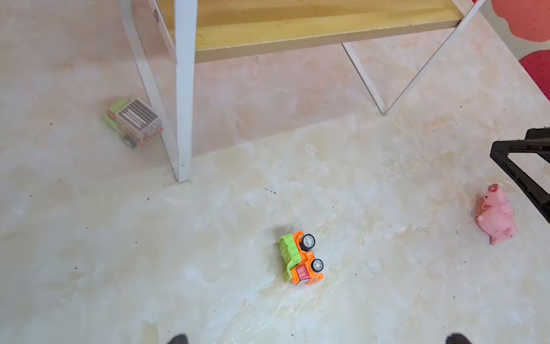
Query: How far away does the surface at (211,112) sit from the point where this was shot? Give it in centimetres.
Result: 39.9 centimetres, roughly.
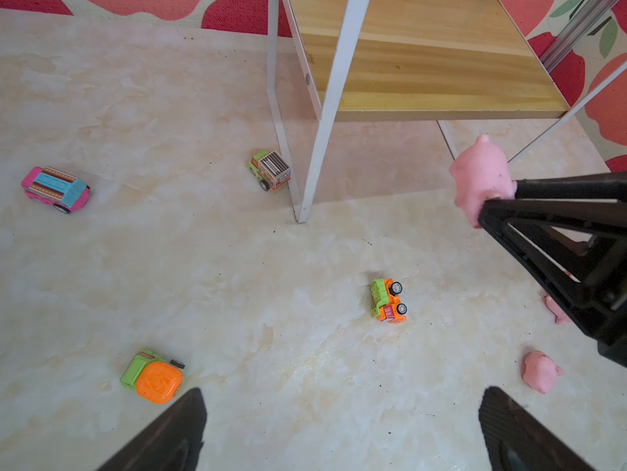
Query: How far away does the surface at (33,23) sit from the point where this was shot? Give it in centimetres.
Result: 39.6 centimetres, roughly.
